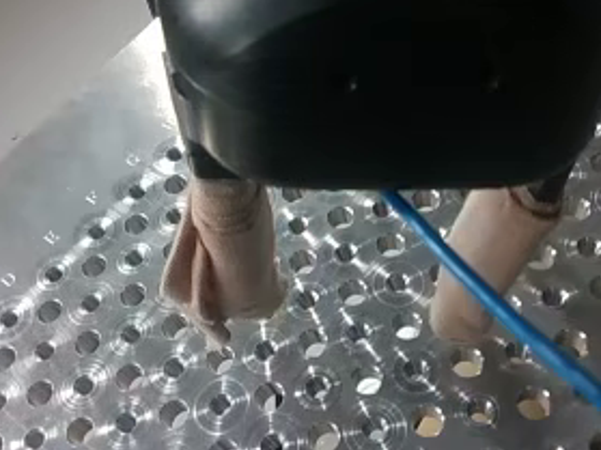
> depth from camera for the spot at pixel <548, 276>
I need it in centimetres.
18.8
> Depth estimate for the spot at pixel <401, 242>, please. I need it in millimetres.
205
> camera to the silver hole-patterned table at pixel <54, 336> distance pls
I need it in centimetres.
21.2
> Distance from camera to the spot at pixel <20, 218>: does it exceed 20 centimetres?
yes
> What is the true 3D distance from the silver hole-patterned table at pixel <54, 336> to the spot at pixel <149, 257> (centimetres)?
3.9
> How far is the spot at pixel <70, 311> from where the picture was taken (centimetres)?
21.7
